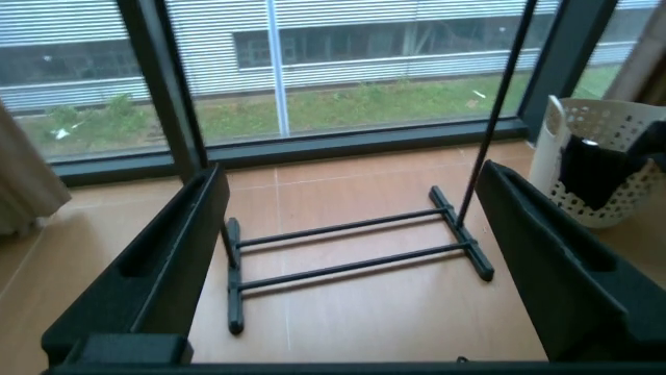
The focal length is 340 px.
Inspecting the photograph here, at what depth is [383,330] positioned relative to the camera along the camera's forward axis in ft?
2.09

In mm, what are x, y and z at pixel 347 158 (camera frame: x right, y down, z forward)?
(44, -82, 968)

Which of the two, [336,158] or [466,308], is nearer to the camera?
[466,308]

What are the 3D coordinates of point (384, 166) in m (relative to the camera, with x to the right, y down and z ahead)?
(0.150, -0.061, 0.962)

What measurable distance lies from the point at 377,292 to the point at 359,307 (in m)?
0.05

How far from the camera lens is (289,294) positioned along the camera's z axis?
647 mm

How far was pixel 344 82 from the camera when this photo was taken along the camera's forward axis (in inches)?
40.66

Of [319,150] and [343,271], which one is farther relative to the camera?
[319,150]

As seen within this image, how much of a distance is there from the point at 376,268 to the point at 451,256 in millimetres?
158

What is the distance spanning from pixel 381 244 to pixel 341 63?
1.895 feet

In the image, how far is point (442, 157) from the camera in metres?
1.03

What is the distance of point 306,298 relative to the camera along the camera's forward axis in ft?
2.13

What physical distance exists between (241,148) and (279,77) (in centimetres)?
23.4

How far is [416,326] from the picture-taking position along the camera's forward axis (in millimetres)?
632

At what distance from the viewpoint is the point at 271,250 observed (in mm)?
709

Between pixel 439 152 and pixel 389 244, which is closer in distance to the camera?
pixel 389 244

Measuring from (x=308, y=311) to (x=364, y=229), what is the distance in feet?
0.68

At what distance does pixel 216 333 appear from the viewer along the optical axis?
63.8 centimetres

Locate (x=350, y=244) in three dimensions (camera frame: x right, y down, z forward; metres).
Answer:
(0.040, 0.120, 0.721)

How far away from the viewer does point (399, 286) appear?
662 mm

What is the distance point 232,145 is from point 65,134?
52.3 cm
